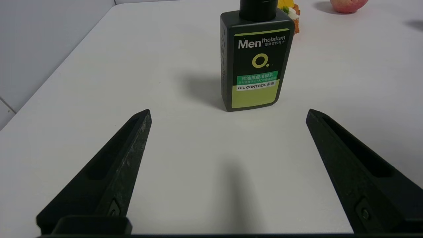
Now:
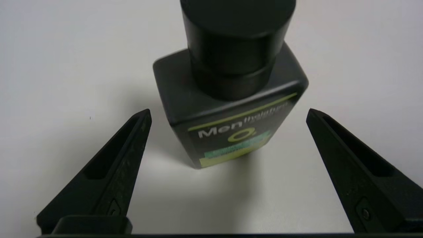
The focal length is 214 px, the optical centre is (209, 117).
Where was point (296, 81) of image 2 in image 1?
[288, 20]
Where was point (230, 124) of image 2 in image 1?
[255, 40]
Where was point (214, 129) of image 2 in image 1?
[246, 41]
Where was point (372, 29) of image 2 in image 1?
[358, 57]
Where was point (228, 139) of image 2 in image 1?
[252, 62]
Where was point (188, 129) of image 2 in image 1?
[234, 35]
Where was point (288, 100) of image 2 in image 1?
[285, 34]
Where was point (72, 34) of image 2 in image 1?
[154, 44]
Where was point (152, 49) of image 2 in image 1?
[204, 54]
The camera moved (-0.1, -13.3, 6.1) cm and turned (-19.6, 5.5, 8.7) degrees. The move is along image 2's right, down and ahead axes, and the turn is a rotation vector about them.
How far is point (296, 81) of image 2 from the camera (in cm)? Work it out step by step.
Match in image 1: (288, 20)
Lens distortion: small
With the camera's turn undone = (288, 20) rotated by (19.6, -5.5, -8.7) degrees = (258, -97)
Parallax in y = -97 - 81 = -178 px
Pixels from centre = -97 - 117 = -214 px
Depth = (focal length × move down - pixels from centre × move ahead) / parallax = (214 × (-13.3) - (-214) × 6.1) / (-178) = (-2846.2 - (-1305.4)) / (-178) = -1540.8 / (-178) = 8.7 cm
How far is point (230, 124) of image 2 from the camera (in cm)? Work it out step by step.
Match in image 1: (255, 40)
Lens distortion: small
With the camera's turn undone = (255, 40) rotated by (19.6, -5.5, -8.7) degrees = (221, -63)
Parallax in y = -63 - 124 = -187 px
Pixels from centre = -63 - 117 = -180 px
Depth = (focal length × move down - pixels from centre × move ahead) / parallax = (214 × (-13.3) - (-180) × 6.1) / (-187) = (-2846.2 - (-1098)) / (-187) = -1748.2 / (-187) = 9.3 cm
